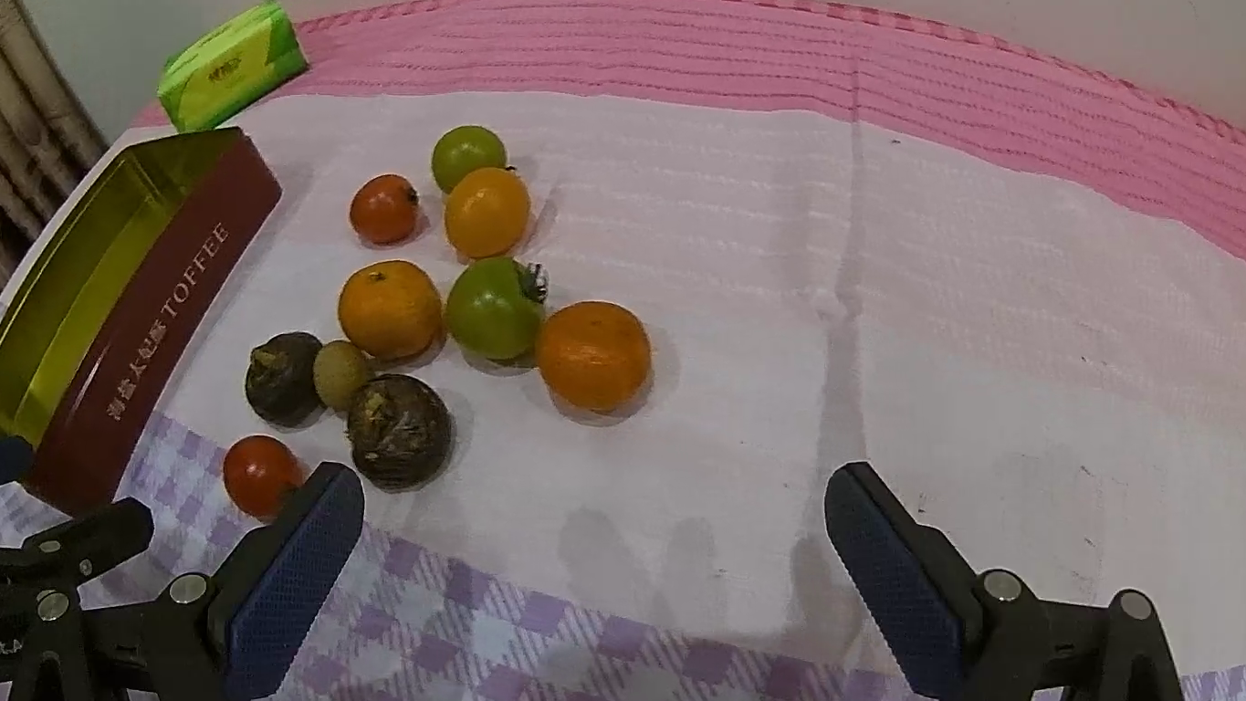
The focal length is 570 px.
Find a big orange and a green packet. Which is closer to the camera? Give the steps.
Big orange: pixel (392, 299), depth ≈ 19.4 cm
Green packet: pixel (234, 65), depth ≈ 36.7 cm
Depths: 19.4 < 36.7
Answer: big orange
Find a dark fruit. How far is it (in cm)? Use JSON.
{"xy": [402, 432], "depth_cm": 17.3}
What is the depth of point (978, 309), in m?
0.187
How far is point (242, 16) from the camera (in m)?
0.381
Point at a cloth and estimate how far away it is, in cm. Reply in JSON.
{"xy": [989, 271], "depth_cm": 19.6}
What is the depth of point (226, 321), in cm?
24.5
